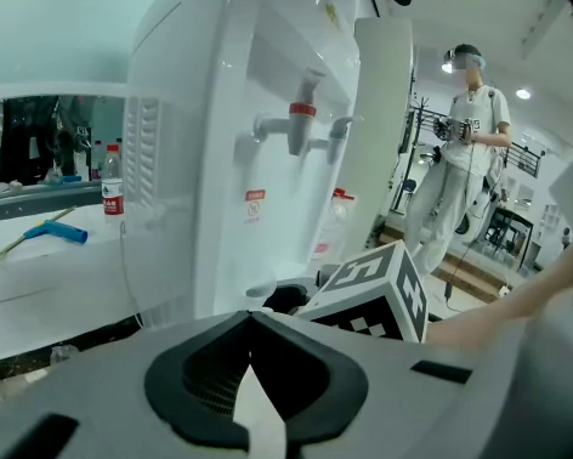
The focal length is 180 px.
Pixel (x=373, y=175) or pixel (x=172, y=69), farther from camera?
A) pixel (x=172, y=69) B) pixel (x=373, y=175)
B

depth of the bottle at (x=111, y=197)
A) 16cm B) 34cm
B

Is it the case that pixel (x=386, y=224) lies farther from the camera than pixel (x=125, y=151)?
A) Yes B) No
A

How do pixel (x=257, y=192) and pixel (x=384, y=255) compare, which is closer to the camera?
A) pixel (x=257, y=192) B) pixel (x=384, y=255)
B

What's the camera's distance to pixel (x=301, y=103)?
A) 14cm B) 10cm
A

